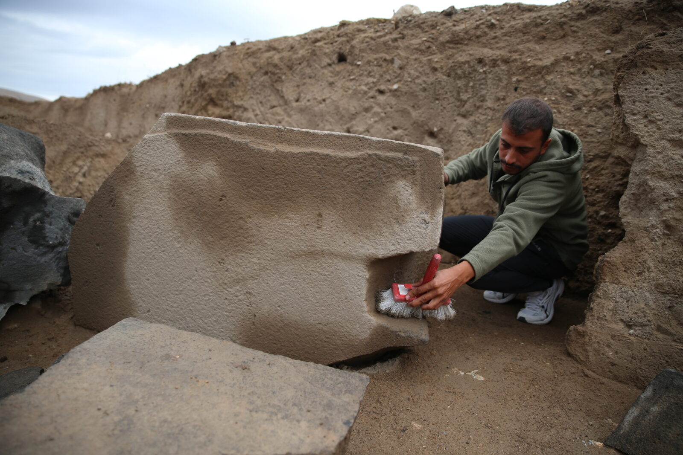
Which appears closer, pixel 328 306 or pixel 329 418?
pixel 329 418

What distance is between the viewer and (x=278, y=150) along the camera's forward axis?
1597 mm

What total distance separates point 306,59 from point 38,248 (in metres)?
2.59

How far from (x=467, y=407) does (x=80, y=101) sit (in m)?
6.29

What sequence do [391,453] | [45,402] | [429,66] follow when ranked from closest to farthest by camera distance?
[45,402], [391,453], [429,66]

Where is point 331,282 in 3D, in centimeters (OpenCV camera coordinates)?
(-4, 21, 160)

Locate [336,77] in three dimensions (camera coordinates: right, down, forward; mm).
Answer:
(-41, -1260, 3602)

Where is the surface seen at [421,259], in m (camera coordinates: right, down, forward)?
(0.35, 0.14, 1.86)

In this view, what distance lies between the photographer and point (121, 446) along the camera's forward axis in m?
0.98

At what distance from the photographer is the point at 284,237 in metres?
1.62

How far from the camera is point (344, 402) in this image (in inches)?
46.9

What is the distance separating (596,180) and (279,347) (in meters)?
1.92

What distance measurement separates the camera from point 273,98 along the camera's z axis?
3885 millimetres

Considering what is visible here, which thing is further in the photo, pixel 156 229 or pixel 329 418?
pixel 156 229

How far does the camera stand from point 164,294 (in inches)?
69.1

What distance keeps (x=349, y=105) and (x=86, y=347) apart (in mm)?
2680

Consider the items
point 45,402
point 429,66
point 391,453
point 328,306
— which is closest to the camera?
point 45,402

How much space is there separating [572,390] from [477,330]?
21.4 inches

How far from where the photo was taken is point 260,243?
164 centimetres

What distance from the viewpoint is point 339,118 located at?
3508 millimetres

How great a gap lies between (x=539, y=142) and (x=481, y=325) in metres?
0.97

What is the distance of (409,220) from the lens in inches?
61.9

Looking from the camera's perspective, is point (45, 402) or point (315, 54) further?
point (315, 54)
